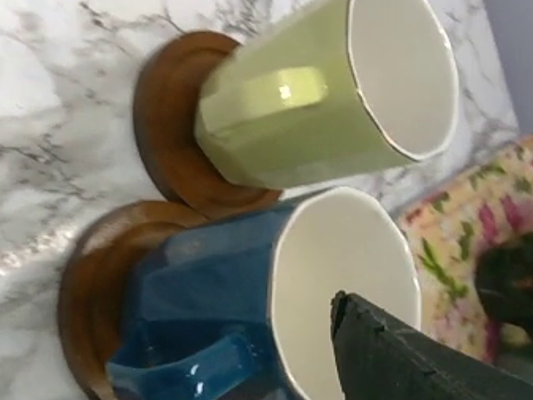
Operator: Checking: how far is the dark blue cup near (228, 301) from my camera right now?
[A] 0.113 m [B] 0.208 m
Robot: B
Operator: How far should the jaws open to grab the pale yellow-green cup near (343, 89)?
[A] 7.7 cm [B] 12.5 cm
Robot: A
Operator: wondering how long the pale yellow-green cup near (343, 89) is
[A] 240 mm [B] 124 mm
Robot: B
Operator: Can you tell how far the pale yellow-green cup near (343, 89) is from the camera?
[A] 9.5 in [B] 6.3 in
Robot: A
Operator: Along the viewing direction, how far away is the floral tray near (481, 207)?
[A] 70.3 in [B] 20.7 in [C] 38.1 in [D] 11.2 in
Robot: B
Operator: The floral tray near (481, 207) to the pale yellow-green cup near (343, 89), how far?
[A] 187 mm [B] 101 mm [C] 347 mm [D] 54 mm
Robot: C
